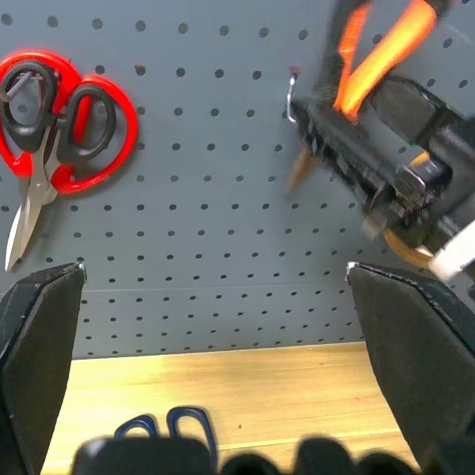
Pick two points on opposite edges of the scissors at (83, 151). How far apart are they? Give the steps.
True size ≈ 8.1 cm
Edges: (5, 161), (132, 145)
Size in the image = √((132 − 5)² + (161 − 145)²) = 128 px
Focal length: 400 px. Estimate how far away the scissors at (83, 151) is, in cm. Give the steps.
Depth = focal length × true size / size in the image = 400 × 8.1 / 128 = 25.3 cm
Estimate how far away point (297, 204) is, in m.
0.310
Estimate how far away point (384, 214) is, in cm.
18.6
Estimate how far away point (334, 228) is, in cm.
32.9
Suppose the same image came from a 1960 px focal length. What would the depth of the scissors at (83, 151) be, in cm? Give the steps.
Depth = focal length × true size / size in the image = 1960 × 8.1 / 128 = 124.0 cm
